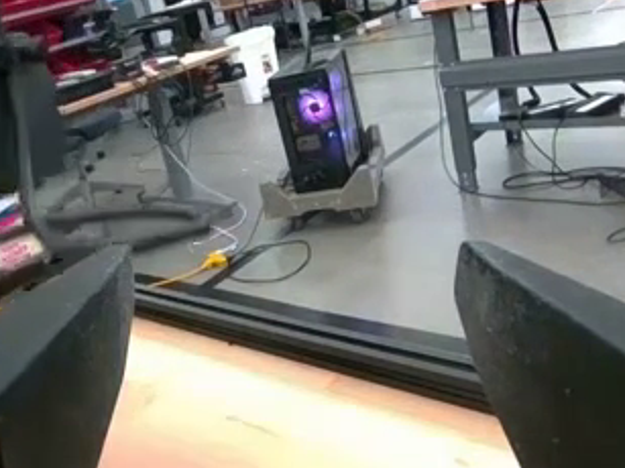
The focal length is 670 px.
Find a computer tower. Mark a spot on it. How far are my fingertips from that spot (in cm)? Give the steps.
Where the fingertips would meet: at (294, 270), depth: about 10.9 cm
Computer tower: at (314, 98), depth: about 250.9 cm
Ahead = object depth - fingertip depth = 250.9 - 10.9 = 240.0 cm
Right of the fingertips: about 30.8 cm
Down from the fingertips: about -23.9 cm
Distance = sqrt(ahead^2 + right^2 + down^2) = sqrt(240.0^2 + 30.8^2 + (-23.9)^2) = 243.1 cm
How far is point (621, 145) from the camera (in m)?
2.616
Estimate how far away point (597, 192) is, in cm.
235.7
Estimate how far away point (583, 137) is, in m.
2.802
